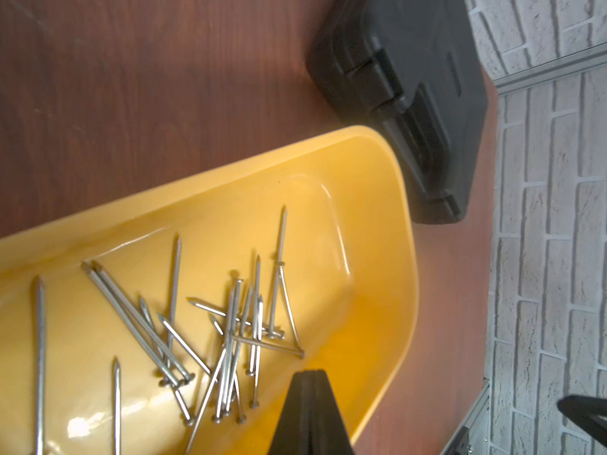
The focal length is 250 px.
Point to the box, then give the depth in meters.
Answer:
[228, 168], 0.094 meters

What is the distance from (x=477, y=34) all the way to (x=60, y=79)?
67.3 cm

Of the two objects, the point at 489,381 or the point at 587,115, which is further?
the point at 489,381

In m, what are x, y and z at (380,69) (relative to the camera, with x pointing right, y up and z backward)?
(0.053, 0.101, -0.176)

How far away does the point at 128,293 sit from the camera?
0.130 metres

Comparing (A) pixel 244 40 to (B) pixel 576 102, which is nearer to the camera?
(A) pixel 244 40

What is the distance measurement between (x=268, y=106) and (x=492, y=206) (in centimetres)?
65.8

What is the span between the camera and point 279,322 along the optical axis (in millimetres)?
193

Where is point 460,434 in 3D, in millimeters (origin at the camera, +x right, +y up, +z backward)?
(316, -390, -491)

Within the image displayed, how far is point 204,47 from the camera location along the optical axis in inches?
6.17

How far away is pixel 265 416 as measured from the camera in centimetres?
17.2

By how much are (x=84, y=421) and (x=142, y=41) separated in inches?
6.95

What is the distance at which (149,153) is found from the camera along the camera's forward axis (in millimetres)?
138

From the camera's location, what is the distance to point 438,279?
0.410 m

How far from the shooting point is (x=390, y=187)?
0.605 ft

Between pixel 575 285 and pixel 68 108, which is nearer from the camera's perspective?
pixel 68 108

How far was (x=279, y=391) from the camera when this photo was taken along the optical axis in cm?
18.6

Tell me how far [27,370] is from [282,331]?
0.431 ft
